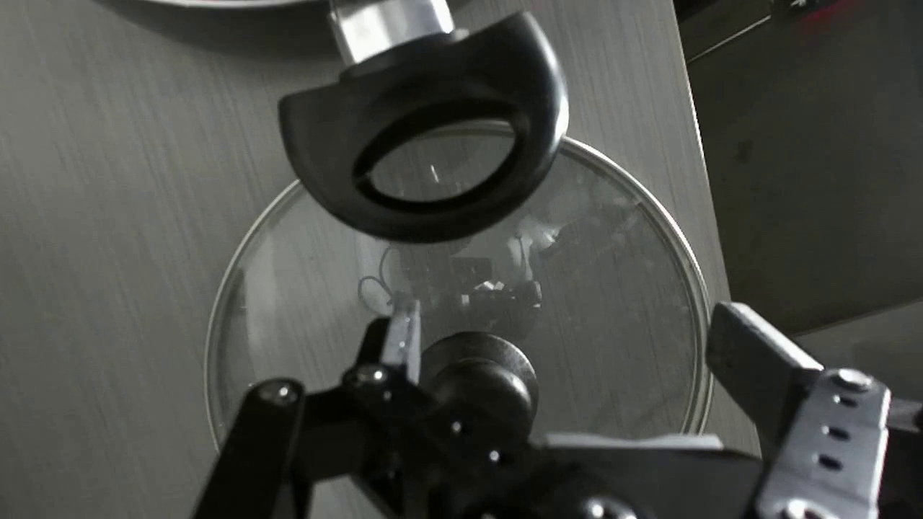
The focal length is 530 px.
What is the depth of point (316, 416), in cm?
10.8
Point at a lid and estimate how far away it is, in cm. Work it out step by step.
Location: (575, 280)
Endpoints: (219, 291), (704, 287)
Size in pixels = √((704 - 219)² + (291 - 287)²) = 485 px
True size ≈ 24.2 cm
Distance from the camera = focal length · true size / size in pixels = 530 · 24.2 / 485 = 26.4 cm
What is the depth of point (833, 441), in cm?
8.9
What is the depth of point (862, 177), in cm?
123.7
